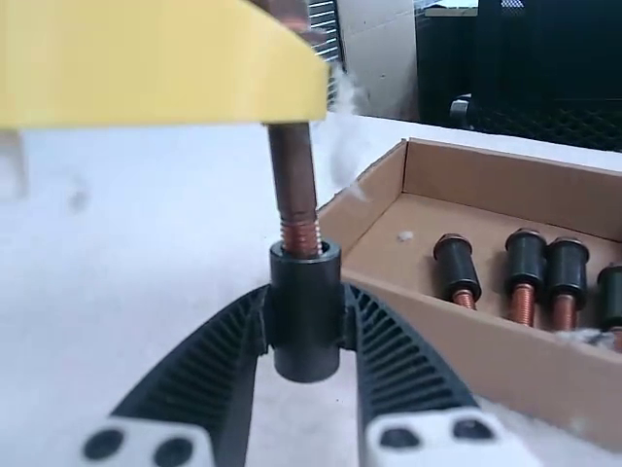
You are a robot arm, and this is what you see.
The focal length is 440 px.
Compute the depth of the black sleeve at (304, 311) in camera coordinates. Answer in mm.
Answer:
Somewhere near 115 millimeters.
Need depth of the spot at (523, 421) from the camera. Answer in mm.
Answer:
That's 172 millimeters.
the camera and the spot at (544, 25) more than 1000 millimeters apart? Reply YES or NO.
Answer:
NO
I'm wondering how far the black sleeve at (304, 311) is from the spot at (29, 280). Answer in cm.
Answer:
Best guess: 23.2 centimeters.
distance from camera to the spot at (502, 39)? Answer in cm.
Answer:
I'd say 62.6 centimeters.
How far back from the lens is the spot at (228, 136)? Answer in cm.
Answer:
Close to 48.1 centimeters.
